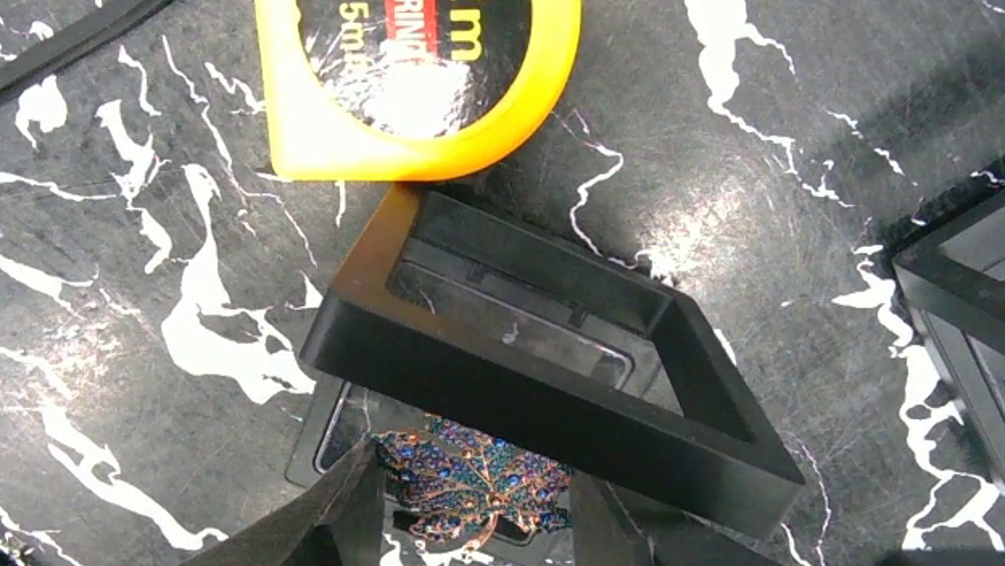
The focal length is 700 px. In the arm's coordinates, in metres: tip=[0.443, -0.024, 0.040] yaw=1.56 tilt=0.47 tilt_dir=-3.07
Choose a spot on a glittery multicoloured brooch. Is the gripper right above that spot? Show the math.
Glittery multicoloured brooch: pixel (471, 481)
Where the gripper would land: (480, 457)
Error right in the picture ≈ -0.001 m
Error up in the picture ≈ 0.003 m
Picture right, in the arm's axes = (cos(yaw), sin(yaw)) = (cos(1.56), sin(1.56)) = (0.011, 1.000)
Picture up, in the arm's axes = (-sin(yaw), cos(yaw)) = (-1.000, 0.011)
Move = error right · picture right + error up · picture up = -0.001 · (0.011, 1.000) + 0.003 · (-1.000, 0.011) = (-0.003, -0.001) m
New position = tip + move = (0.443, -0.024) + (-0.003, -0.001) = (0.440, -0.025) m
Length of the move = √((-0.003)² + (-0.001)²) = 0.003 m
Lined up (within 0.02 m)? 0.003 < 0.02, so yes
